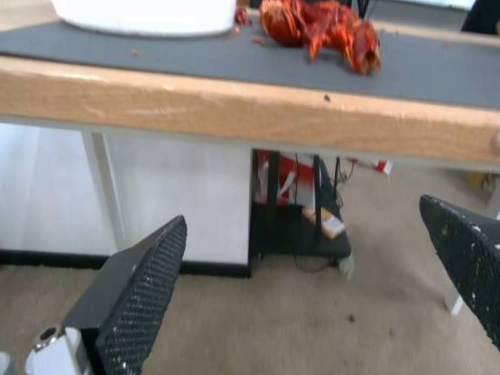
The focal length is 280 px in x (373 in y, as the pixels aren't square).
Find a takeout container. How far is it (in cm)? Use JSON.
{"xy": [162, 7], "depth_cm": 25.3}
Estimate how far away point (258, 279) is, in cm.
113.1
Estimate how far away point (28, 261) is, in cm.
107.8
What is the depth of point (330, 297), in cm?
109.1
